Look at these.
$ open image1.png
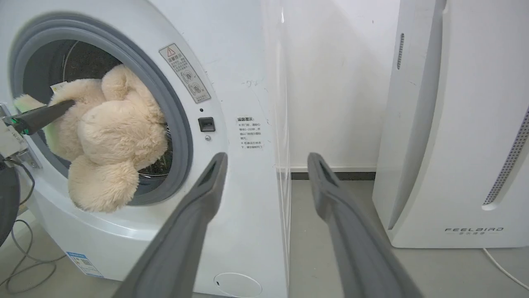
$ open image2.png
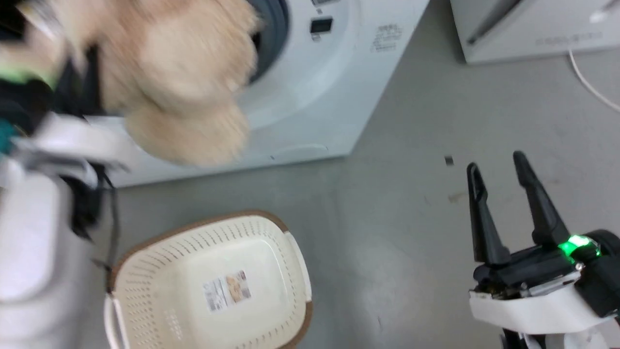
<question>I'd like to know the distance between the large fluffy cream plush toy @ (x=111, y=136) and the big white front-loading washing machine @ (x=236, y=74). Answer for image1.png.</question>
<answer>It comes to 18.6 cm.</answer>
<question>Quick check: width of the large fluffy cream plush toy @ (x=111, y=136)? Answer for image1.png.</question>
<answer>Roughly 17.1 cm.</answer>
